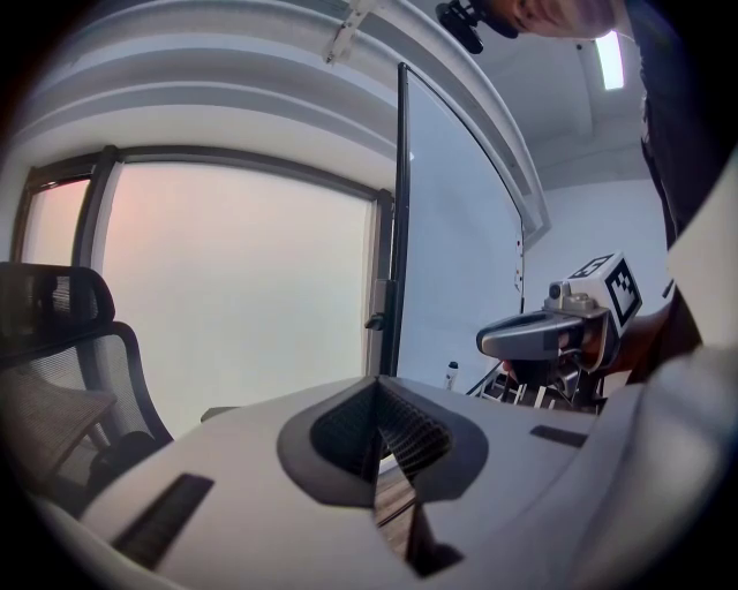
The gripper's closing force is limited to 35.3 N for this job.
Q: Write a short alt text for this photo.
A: A fisheye view over a gripper shows an office with a mesh chair, a frosted window and a person holding a second device with a black-and-white patterned cube.
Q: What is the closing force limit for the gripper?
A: The closing force limit is 35.3 N.
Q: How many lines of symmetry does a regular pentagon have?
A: A regular pentagon has five lines of symmetry.
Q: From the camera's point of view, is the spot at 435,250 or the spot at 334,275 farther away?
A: The spot at 334,275.
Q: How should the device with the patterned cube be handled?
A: Hold it by its grip and keep the printed patterns uncovered and clean.
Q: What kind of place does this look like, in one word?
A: Office
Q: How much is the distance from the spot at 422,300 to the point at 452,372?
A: 12.6 cm.
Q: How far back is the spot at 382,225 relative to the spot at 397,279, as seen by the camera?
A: 81.8 cm.
